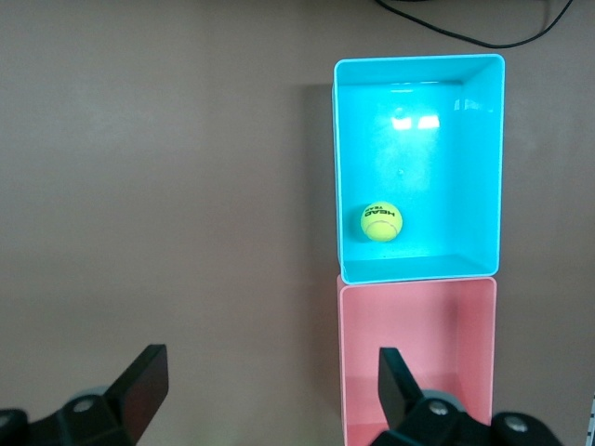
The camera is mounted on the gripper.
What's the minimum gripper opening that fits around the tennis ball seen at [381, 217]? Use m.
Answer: 0.065 m
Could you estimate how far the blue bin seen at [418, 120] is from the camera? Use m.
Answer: 0.608 m
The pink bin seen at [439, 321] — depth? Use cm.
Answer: 65.6 cm
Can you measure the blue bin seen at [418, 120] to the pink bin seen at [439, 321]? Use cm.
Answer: 36.1 cm
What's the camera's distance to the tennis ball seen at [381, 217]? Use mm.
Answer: 571 mm
